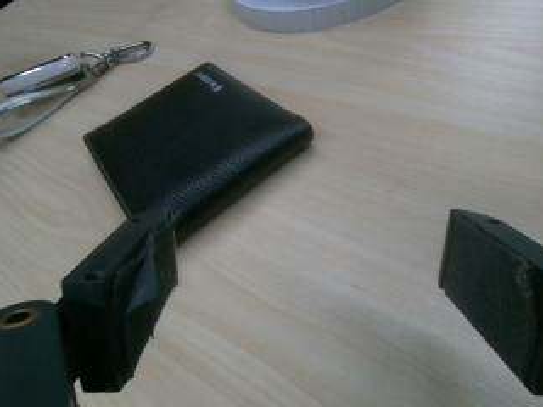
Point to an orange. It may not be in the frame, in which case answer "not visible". not visible
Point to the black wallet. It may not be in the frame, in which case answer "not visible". column 194, row 141
